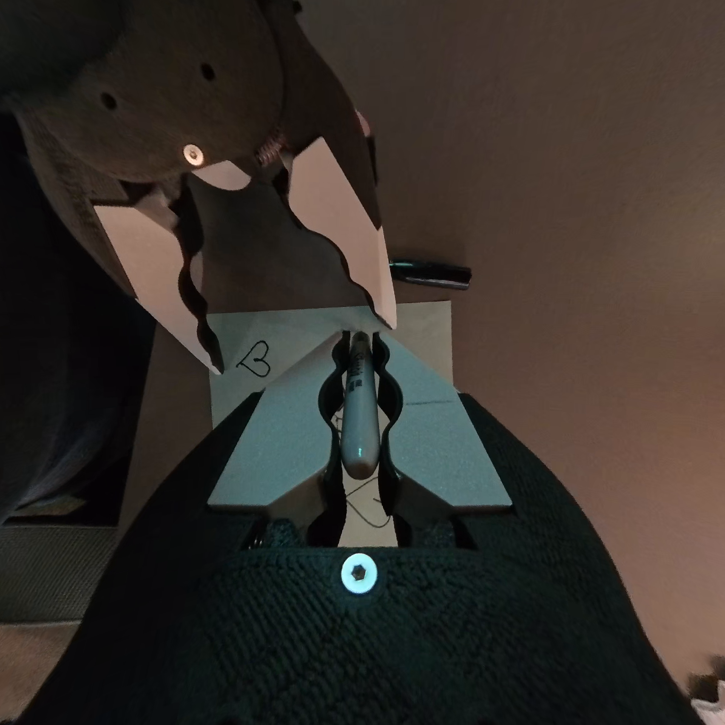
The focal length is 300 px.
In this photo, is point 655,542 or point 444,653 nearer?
point 444,653

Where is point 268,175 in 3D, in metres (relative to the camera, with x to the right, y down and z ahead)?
(-0.058, -0.116, 0.188)

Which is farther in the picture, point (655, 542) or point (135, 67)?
point (655, 542)

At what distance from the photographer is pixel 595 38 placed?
176 millimetres

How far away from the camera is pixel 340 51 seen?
0.601 ft

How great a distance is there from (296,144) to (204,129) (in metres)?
0.03

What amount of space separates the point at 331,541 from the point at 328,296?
157 mm

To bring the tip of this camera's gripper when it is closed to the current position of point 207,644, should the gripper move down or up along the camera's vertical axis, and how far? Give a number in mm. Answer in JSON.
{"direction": "down", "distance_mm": 53}

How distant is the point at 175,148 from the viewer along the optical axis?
0.10 meters

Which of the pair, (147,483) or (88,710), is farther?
(147,483)

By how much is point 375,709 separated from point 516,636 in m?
0.02

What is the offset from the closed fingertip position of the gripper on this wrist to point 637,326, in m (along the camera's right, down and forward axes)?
(0.165, -0.008, 0.029)

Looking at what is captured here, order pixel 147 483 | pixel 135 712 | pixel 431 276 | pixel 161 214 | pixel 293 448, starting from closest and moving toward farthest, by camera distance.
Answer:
pixel 135 712, pixel 293 448, pixel 161 214, pixel 431 276, pixel 147 483

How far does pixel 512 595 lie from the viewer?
0.05 metres

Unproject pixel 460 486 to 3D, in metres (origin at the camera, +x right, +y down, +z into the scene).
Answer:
(0.022, 0.028, 0.068)

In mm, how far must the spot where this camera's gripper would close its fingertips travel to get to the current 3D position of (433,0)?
206

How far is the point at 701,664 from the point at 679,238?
261mm

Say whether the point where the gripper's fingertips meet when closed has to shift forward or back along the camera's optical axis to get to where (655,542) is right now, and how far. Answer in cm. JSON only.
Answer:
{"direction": "forward", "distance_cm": 3.4}

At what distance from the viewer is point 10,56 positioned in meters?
0.08

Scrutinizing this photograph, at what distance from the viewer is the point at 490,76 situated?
180 mm

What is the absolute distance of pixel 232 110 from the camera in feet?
0.32

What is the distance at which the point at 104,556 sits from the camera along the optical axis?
26.7 cm

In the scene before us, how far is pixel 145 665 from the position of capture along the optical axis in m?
0.04

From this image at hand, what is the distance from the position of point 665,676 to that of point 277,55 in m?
0.16

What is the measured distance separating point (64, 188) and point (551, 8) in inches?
10.52

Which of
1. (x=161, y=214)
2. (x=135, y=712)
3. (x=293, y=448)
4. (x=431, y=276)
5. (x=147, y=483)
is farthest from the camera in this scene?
(x=147, y=483)

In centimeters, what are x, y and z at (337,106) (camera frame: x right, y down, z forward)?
(-0.8, -8.8, 10.4)
